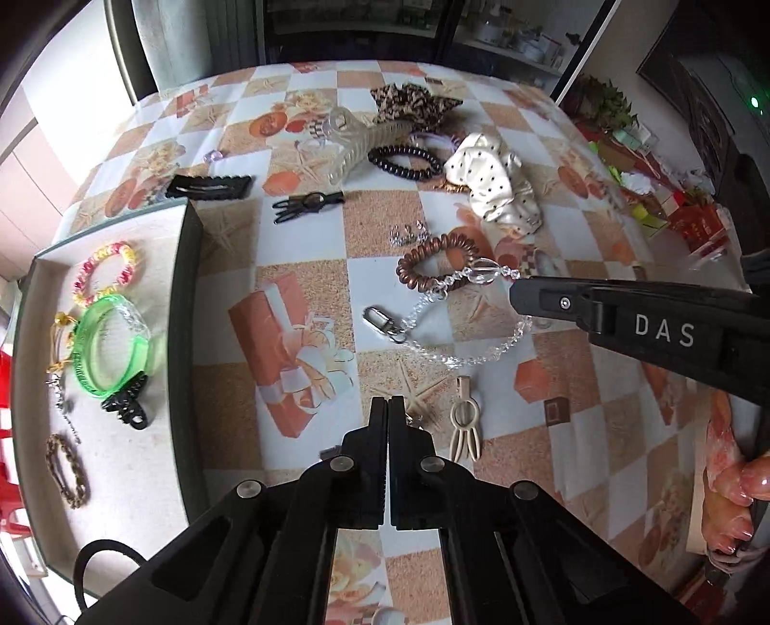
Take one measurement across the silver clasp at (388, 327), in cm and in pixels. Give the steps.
True size ~ 3.3 cm
Opposite edges: (364, 309), (406, 340)
Apparent size = sqrt((406 - 364)**2 + (340 - 309)**2) = 52 px
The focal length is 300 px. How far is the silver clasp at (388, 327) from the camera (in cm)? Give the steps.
Depth = focal length * true size / apparent size = 300 * 3.3 / 52 = 19.0 cm
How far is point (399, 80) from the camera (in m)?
0.302
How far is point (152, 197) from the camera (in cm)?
19.2
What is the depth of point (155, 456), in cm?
13.3
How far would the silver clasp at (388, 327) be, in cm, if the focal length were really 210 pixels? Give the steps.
Depth = focal length * true size / apparent size = 210 * 3.3 / 52 = 13.3 cm
